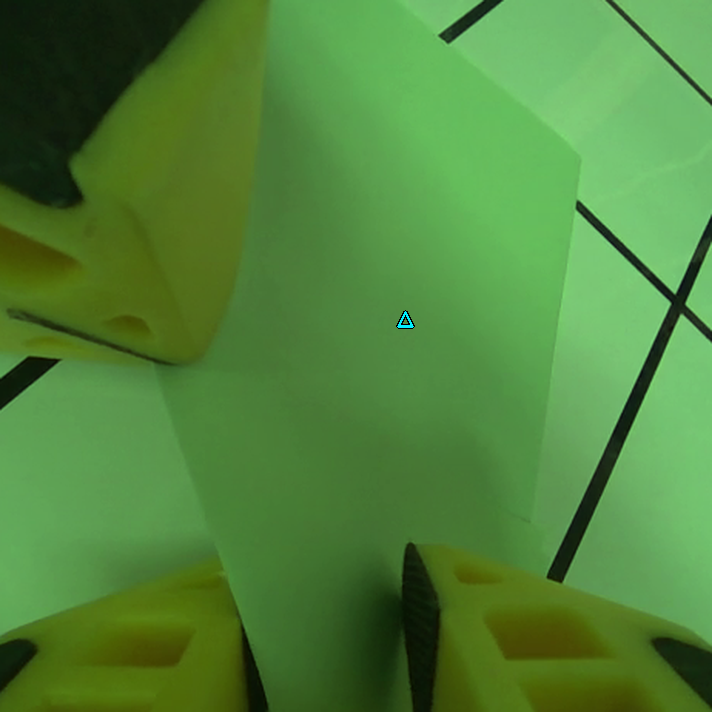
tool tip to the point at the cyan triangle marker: 5.5 cm
